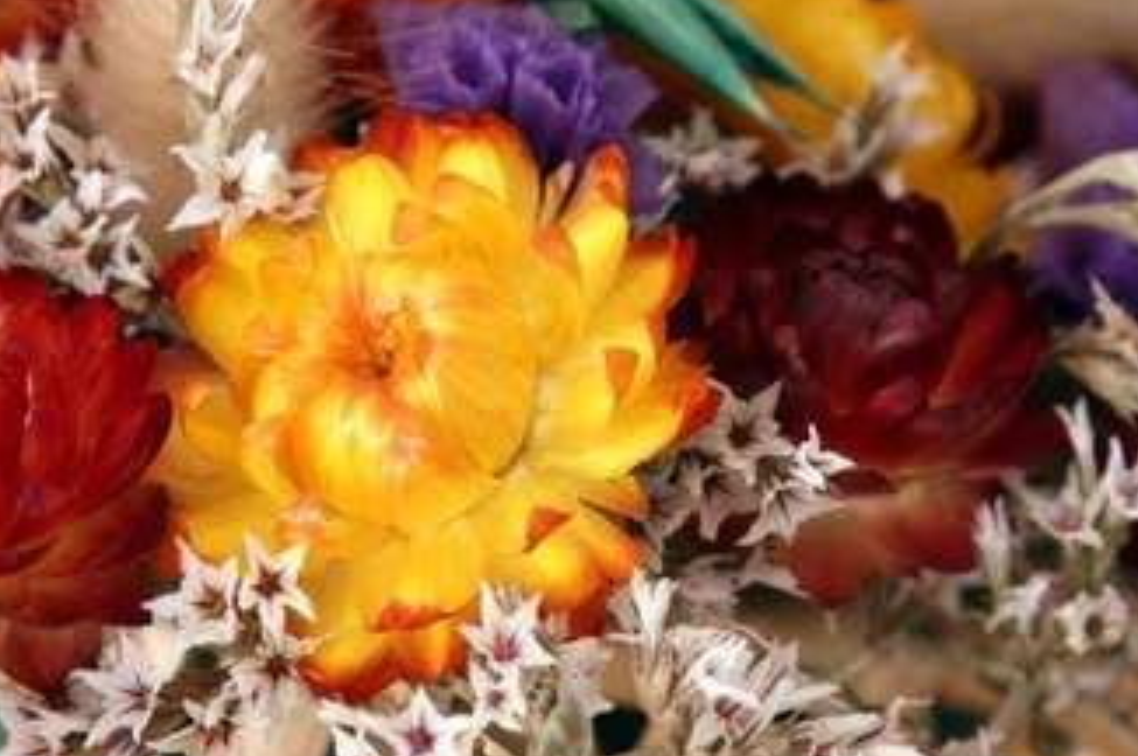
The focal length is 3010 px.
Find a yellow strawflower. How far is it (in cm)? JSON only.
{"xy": [432, 386], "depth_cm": 22.9}
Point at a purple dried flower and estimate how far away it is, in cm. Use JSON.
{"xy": [523, 82], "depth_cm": 25.0}
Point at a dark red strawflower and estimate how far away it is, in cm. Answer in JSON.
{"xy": [873, 365], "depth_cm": 24.3}
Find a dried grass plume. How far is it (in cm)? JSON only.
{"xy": [159, 26], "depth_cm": 25.2}
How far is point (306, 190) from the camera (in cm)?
24.1
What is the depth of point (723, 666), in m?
0.231
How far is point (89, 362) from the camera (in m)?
0.231
